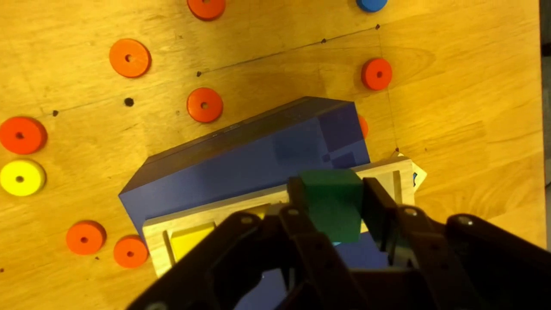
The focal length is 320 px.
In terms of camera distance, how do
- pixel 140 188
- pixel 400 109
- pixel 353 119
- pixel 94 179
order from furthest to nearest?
pixel 400 109 > pixel 94 179 > pixel 353 119 > pixel 140 188

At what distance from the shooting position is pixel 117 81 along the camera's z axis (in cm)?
31.9

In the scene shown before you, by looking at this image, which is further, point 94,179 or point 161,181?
point 94,179

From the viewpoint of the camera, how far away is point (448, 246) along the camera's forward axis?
0.10 meters

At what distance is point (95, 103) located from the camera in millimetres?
319

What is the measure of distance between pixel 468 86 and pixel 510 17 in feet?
0.32

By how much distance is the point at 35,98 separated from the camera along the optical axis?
307 mm

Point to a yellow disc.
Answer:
(22,177)

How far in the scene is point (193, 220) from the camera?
0.23 metres

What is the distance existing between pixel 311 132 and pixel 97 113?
8.79 inches

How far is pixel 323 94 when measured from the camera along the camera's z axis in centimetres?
37.0

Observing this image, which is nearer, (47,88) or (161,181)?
(161,181)

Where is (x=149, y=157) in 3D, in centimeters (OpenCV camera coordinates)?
(-13.7, 0.1, 34.0)

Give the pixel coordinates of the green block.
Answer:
[333, 206]

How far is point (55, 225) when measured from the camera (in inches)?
13.24

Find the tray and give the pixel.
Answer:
(406,183)

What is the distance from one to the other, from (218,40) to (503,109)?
38.8 cm

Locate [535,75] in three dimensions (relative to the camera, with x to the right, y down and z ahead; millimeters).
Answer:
(353, -110, 431)

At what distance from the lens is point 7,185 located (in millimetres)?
310

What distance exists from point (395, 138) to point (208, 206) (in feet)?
0.89
